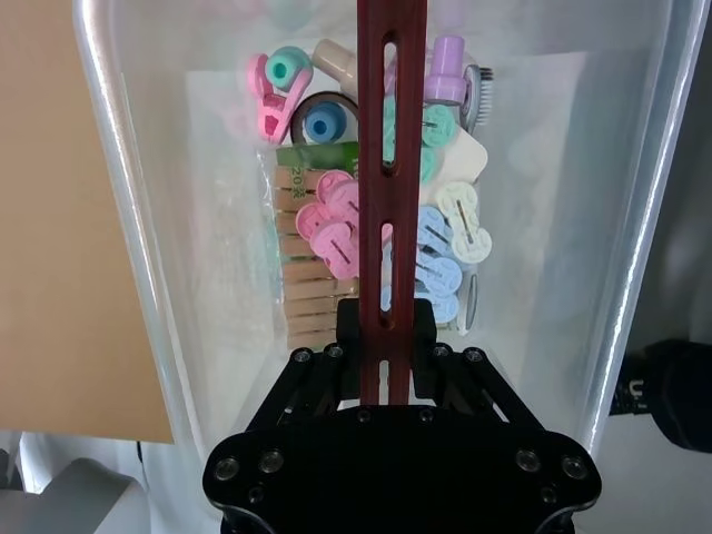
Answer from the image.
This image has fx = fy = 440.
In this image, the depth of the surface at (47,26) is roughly 14.6 in.
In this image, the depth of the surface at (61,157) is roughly 16.0 in.
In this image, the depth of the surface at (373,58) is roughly 5.3 in.
